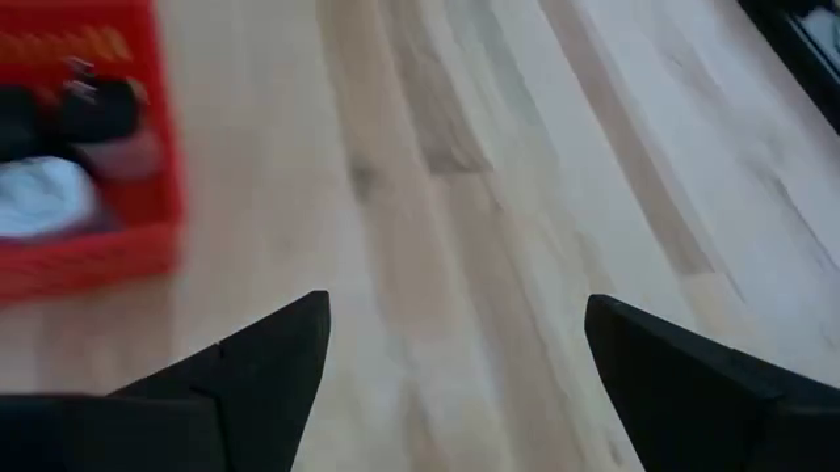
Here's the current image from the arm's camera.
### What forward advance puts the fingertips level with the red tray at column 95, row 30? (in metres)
0.101 metres

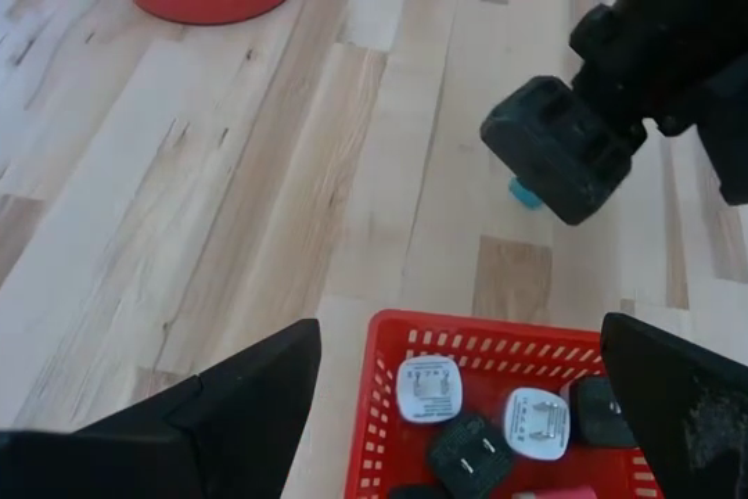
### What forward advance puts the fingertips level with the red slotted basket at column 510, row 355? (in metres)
0.093 metres

